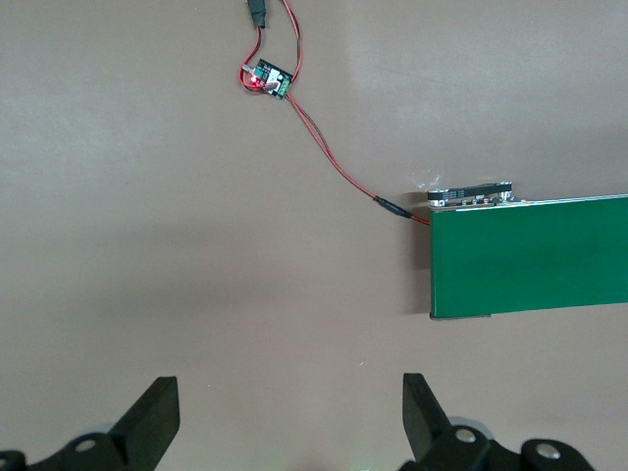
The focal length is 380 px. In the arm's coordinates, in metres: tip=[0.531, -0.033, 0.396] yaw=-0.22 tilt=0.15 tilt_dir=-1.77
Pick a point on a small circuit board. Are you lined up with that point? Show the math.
Small circuit board: at (271, 76)
Going straight down, the gripper lands at: (308, 217)
Offset right in the image ≈ -0.044 m
Offset up in the image ≈ 0.193 m
Image right, in the arm's axes = (cos(yaw), sin(yaw)) = (cos(-0.22), sin(-0.22)) = (0.976, -0.218)
Image up, in the arm's axes = (-sin(yaw), cos(yaw)) = (0.218, 0.976)
Move = offset right × image right + offset up × image up = -0.044 × (0.976, -0.218) + 0.193 × (0.218, 0.976) = (-0.001, 0.198) m
Goal = tip + move = (0.531, -0.033) + (-0.001, 0.198) = (0.530, 0.165) m
Length of the move = √((-0.001)² + 0.198²) = 0.198 m
Lined up (within 0.02 m)? 0.198 ≥ 0.02, so no
